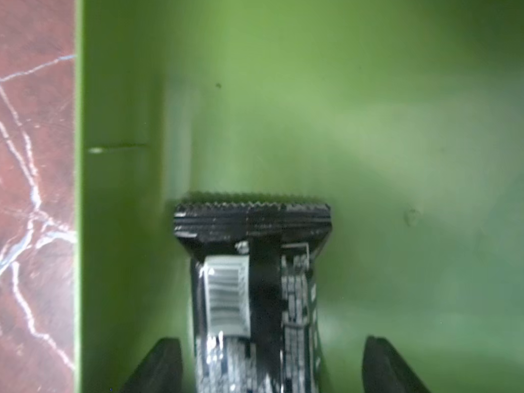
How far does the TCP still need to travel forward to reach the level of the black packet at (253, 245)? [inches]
1.1 inches.
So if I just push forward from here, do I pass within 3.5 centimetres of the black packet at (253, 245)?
Yep.
